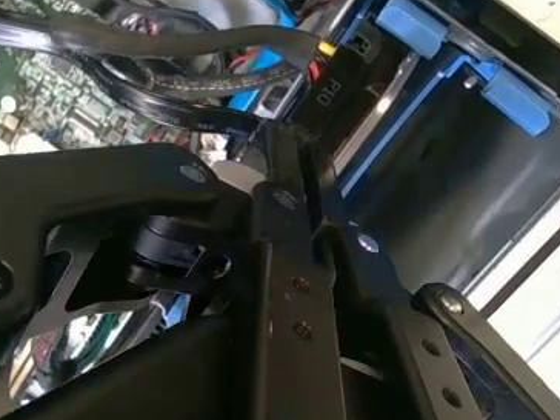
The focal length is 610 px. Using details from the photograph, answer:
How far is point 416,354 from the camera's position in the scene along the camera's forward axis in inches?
3.61

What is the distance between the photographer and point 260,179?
0.128 m

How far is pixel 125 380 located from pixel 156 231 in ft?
0.112

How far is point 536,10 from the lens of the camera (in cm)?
12.7

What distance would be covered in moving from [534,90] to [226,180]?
79 mm

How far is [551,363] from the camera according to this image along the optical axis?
13.25 inches

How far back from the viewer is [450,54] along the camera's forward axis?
0.169 metres

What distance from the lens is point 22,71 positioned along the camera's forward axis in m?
0.308

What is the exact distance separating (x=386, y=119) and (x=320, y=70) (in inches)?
0.98

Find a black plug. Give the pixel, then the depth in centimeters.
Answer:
(322, 88), 16.0 centimeters

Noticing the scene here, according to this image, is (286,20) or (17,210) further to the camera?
(286,20)

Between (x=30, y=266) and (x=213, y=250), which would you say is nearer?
(x=30, y=266)

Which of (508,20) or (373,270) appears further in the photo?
(508,20)

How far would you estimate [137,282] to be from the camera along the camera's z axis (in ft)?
0.345

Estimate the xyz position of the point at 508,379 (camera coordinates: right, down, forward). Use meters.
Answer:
(0.039, 0.029, 0.105)

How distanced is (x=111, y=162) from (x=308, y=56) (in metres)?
0.070

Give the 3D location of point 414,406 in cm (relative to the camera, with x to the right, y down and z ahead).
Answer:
(1.8, 2.6, 8.3)

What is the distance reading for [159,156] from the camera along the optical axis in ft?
0.362
